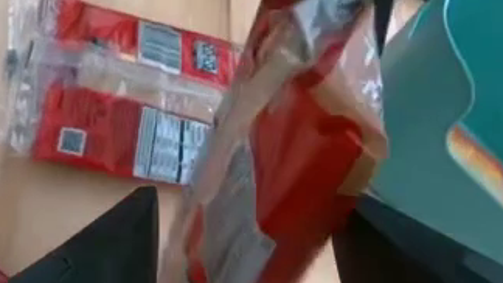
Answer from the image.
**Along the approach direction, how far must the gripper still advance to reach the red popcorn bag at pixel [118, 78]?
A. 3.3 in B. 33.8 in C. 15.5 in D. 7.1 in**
D

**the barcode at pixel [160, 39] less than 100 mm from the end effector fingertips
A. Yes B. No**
B

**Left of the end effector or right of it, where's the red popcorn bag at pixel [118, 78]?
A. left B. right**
A

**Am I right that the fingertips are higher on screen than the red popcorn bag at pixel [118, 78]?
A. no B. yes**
A

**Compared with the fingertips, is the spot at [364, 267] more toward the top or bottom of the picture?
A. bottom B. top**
A

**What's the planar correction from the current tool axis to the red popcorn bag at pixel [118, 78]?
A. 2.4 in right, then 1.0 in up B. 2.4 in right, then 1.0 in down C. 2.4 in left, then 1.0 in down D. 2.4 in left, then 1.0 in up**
C

